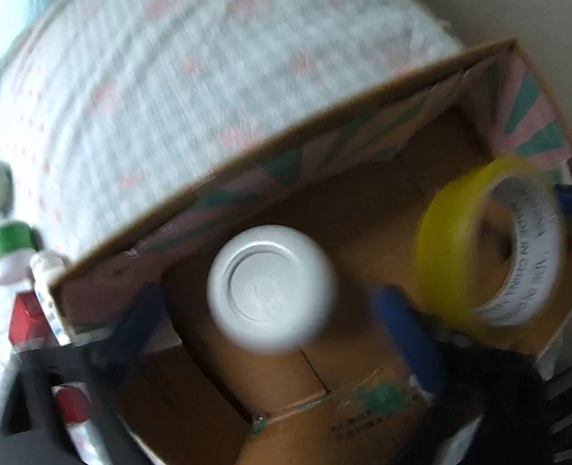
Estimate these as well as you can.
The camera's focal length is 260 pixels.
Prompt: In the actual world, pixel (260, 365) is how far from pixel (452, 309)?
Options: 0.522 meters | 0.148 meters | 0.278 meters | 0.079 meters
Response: 0.148 meters

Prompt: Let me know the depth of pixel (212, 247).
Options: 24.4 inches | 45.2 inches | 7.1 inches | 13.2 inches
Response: 7.1 inches

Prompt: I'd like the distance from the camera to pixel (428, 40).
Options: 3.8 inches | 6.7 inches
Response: 6.7 inches

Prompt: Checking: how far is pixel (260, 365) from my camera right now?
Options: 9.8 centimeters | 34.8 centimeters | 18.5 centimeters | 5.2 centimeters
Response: 18.5 centimeters

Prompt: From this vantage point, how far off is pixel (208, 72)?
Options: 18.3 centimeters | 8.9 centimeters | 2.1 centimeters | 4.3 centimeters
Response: 18.3 centimeters

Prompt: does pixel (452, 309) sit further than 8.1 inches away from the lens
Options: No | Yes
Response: No

